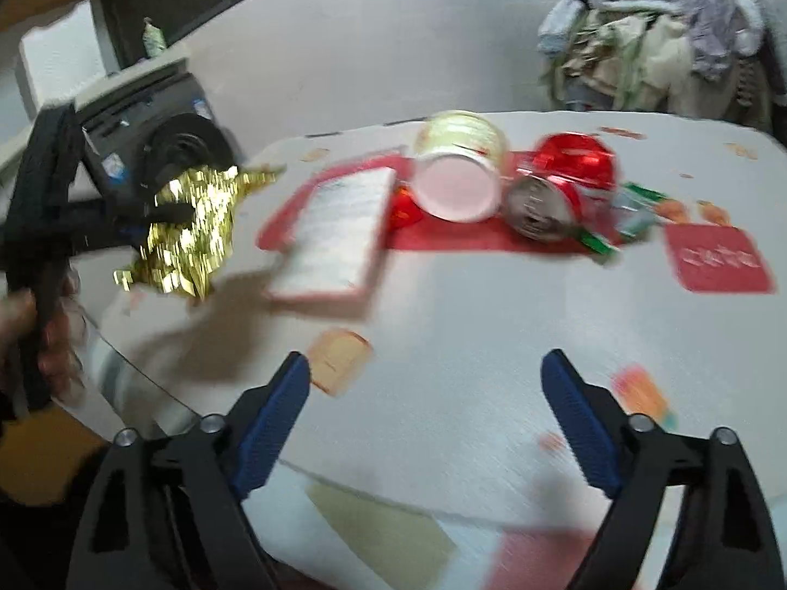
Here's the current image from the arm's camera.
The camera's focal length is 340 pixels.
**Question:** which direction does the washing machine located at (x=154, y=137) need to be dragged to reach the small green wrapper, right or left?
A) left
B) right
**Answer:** B

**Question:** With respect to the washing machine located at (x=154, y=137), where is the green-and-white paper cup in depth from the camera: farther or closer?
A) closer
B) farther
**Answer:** A

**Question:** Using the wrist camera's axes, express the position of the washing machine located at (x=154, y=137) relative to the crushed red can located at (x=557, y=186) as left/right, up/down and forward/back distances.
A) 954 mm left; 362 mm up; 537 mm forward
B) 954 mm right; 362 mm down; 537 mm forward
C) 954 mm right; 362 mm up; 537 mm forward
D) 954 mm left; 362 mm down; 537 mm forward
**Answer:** A

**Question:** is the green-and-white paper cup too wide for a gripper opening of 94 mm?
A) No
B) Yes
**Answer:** A

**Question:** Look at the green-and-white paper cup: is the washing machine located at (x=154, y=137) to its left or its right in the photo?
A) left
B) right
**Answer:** A

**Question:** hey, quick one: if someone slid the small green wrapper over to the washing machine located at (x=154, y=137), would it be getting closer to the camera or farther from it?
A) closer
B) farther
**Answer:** B

